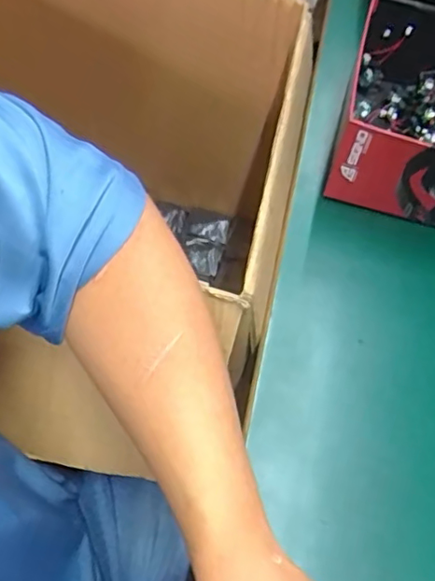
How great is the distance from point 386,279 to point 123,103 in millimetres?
418

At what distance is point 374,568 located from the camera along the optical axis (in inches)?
14.56

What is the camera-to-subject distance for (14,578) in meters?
0.335

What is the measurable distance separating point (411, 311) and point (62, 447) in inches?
12.44

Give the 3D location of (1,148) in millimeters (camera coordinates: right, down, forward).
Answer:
(-106, -69, 297)

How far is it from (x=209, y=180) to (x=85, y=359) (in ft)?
1.573

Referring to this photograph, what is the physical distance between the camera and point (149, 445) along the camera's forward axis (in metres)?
0.344

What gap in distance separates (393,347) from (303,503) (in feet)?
0.496

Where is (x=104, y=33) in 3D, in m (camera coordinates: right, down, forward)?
(-0.124, -0.283, 0.669)

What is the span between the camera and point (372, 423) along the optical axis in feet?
1.397

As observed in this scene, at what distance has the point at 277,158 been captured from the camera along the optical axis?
19.63 inches

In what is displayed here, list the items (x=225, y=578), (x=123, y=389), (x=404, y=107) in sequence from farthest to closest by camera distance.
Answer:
(x=404, y=107) → (x=123, y=389) → (x=225, y=578)

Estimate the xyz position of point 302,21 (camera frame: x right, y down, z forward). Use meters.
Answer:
(0.084, -0.259, 0.569)

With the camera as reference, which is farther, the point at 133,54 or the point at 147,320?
the point at 133,54

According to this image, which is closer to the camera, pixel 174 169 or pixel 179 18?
pixel 179 18

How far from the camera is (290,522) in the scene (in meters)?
0.384

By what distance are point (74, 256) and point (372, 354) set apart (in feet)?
0.832

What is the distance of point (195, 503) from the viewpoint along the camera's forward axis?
1.064 ft

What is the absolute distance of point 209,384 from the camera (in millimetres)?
349

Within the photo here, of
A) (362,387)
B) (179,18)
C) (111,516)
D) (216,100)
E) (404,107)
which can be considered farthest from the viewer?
(216,100)

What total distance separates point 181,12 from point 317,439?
46.8 centimetres

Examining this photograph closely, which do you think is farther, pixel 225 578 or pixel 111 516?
pixel 111 516
